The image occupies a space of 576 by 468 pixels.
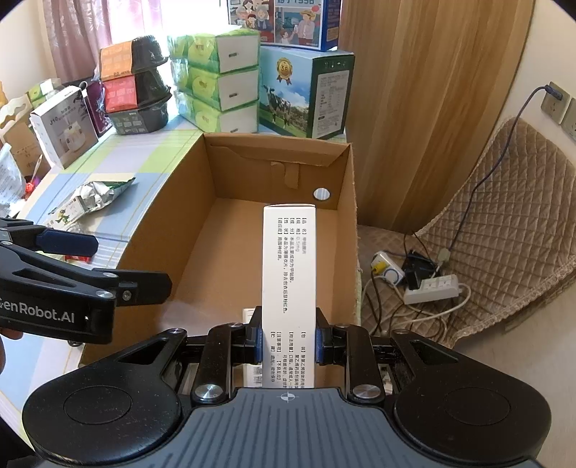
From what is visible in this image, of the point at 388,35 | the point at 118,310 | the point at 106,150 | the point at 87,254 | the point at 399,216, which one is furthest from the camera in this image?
the point at 399,216

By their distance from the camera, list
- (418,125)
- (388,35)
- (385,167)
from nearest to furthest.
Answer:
(388,35), (418,125), (385,167)

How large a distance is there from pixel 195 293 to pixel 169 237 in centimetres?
8.4

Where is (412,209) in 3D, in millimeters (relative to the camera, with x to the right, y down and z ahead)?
(442, -142, 875)

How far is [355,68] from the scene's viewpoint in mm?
523

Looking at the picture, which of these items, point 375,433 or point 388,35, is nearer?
point 375,433

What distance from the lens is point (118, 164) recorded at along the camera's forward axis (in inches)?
20.30

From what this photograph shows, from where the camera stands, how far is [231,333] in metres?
0.091

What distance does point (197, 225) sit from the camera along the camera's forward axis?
39.0 cm

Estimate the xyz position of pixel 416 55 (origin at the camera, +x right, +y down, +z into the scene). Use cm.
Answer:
(30.7, -46.1, 46.2)

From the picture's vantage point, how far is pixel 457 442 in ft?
0.116

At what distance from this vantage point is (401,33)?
0.426 m

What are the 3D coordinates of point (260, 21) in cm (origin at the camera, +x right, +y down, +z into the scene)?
(-5.5, -46.2, 39.8)

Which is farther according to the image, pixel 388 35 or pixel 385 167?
pixel 385 167

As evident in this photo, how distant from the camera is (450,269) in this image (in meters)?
0.678

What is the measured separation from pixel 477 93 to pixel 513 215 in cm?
34.2

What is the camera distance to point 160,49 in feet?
1.495

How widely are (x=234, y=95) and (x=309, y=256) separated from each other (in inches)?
18.79

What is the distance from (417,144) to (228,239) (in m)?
0.607

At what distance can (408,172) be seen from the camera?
29.71 inches

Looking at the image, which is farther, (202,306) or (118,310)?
(202,306)

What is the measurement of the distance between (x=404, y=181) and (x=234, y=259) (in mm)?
650

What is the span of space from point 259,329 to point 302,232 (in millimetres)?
44
